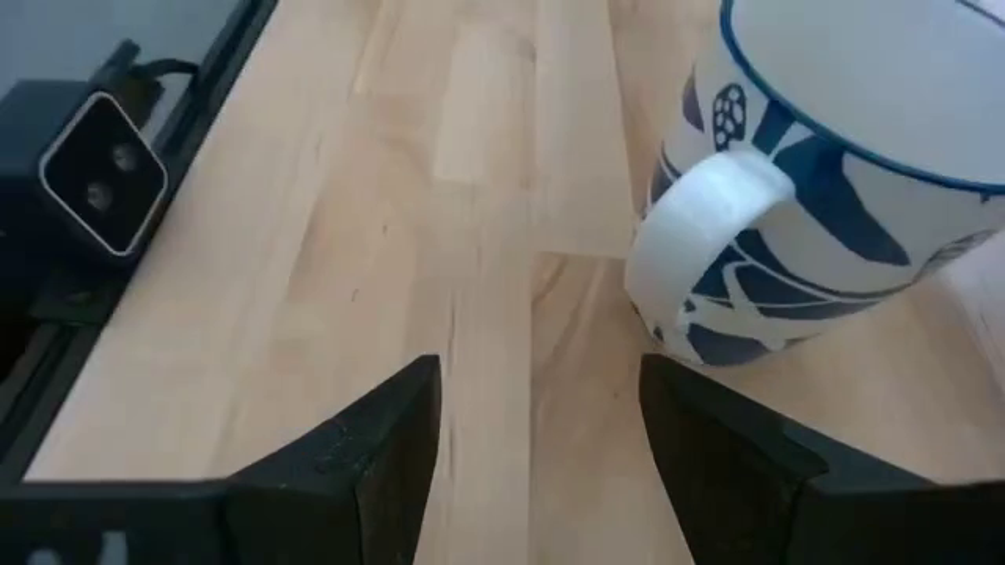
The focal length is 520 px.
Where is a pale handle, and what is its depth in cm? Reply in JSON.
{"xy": [716, 201], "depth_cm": 11.3}
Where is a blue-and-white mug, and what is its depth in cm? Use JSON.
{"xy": [836, 142], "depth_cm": 10.2}
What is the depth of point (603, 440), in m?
0.174
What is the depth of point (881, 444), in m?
0.184
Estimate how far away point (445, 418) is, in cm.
17.3
